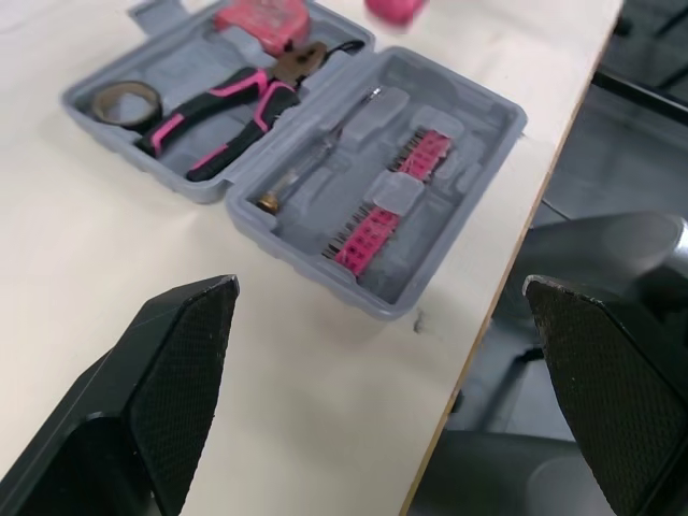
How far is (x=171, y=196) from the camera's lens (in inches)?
9.74

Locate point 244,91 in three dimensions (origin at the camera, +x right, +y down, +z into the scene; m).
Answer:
(-0.070, -0.111, 0.283)

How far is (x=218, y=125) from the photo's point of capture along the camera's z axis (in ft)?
0.887

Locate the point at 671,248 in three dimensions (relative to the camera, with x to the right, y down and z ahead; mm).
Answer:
(267, -6, 348)

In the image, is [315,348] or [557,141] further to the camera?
[557,141]

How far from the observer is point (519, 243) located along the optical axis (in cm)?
27.7

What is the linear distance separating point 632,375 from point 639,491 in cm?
1.8

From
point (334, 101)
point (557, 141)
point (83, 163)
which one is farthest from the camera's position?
point (557, 141)

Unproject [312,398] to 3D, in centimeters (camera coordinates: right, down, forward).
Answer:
(-1.8, 6.9, 20.5)

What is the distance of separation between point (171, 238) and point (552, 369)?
0.204 metres

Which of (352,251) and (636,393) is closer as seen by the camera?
(636,393)

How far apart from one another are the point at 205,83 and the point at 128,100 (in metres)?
0.051

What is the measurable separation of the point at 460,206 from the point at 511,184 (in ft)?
0.208

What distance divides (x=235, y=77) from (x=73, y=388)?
26.9cm

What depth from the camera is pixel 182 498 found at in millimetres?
70

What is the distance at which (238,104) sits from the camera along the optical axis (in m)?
0.282

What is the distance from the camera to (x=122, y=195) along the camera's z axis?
24.3 cm

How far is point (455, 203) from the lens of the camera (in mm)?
268

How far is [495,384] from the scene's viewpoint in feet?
3.071

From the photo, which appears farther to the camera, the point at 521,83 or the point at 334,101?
the point at 521,83

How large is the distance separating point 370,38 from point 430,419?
0.277 meters

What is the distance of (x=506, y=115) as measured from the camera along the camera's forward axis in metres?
0.311

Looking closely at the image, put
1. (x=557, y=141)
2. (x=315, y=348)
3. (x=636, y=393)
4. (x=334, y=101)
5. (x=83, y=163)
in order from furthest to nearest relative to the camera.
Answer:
(x=557, y=141) → (x=334, y=101) → (x=83, y=163) → (x=315, y=348) → (x=636, y=393)
